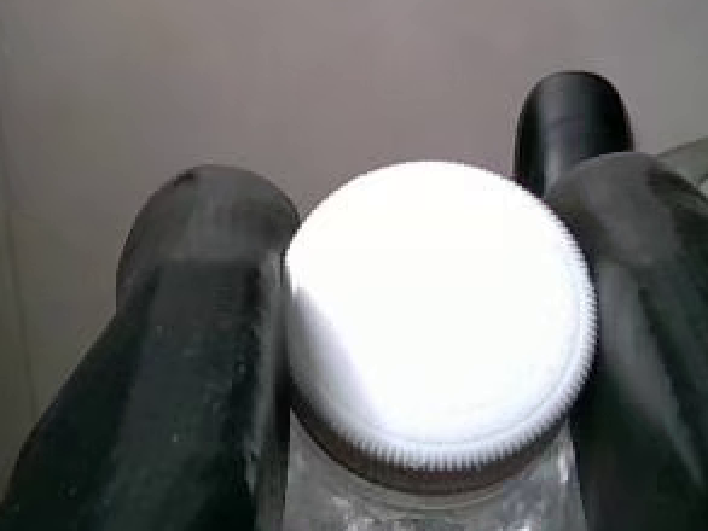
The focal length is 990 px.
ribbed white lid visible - Yes
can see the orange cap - No
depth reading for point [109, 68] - 0.667 m
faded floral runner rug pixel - Not visible
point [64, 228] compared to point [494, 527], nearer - Point [494, 527]
